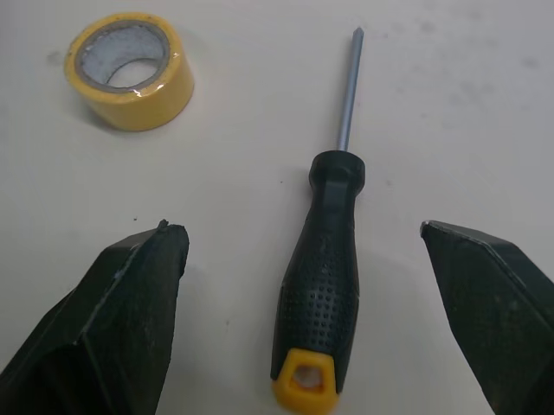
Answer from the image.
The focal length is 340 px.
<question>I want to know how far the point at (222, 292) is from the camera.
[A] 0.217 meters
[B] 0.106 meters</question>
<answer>B</answer>
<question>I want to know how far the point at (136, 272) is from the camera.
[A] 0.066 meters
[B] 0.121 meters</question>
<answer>A</answer>
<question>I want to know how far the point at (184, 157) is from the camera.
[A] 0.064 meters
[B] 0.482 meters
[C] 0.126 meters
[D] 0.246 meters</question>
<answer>C</answer>
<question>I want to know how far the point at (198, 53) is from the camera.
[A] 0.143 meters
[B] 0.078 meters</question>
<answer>A</answer>
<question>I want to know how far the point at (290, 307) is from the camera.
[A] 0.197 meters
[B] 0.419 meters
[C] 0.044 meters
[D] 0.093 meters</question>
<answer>D</answer>
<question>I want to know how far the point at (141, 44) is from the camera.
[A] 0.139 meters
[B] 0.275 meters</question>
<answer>A</answer>
